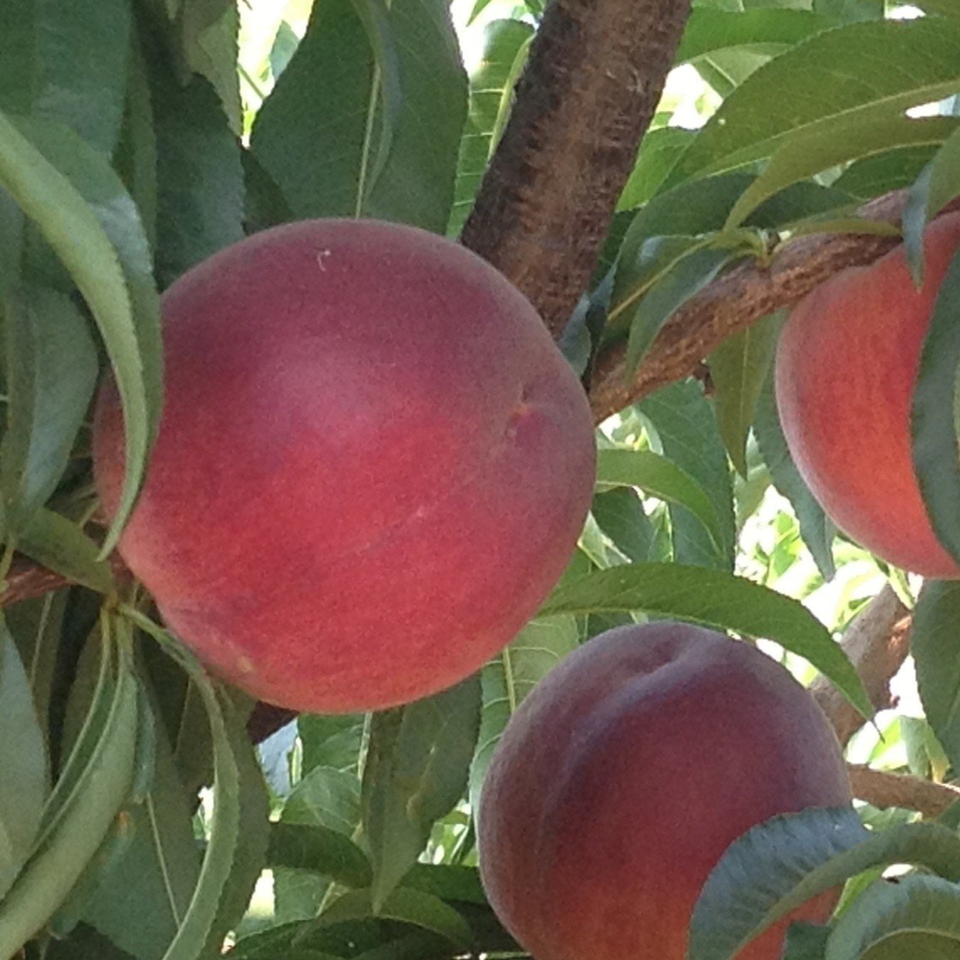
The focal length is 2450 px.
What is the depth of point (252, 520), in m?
0.373
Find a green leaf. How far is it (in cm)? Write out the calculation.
Position in the image: (713, 613)
Edge pixels: (555, 589), (852, 664)
Size in pixels = √((852 − 555)² + (664 − 589)²) = 306 px
Actual size ≈ 6.1 cm
Distance = focal length × actual size / size in pixels = 2450 × 6.1 / 306 = 48.8 cm
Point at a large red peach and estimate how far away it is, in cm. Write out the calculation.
Position in the image: (352, 466)
Edge pixels: (309, 708), (397, 228)
Size in pixels = √((397 − 309)² + (708 − 228)²) = 488 px
Actual size ≈ 7.5 cm
Distance = focal length × actual size / size in pixels = 2450 × 7.5 / 488 = 37.7 cm
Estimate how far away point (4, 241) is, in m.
0.358
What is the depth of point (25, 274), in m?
0.366
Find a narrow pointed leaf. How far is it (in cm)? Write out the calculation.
Position in the image: (415, 778)
Edge pixels: (374, 908), (474, 676)
Size in pixels = √((474 − 374)² + (908 − 676)²) = 253 px
Actual size ≈ 4.6 cm
Distance = focal length × actual size / size in pixels = 2450 × 4.6 / 253 = 44.5 cm
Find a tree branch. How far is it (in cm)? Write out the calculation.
Position in the image: (740, 305)
Edge pixels: (590, 397), (953, 208)
Size in pixels = √((953 − 590)² + (397 − 208)²) = 409 px
Actual size ≈ 7.5 cm
Distance = focal length × actual size / size in pixels = 2450 × 7.5 / 409 = 44.9 cm
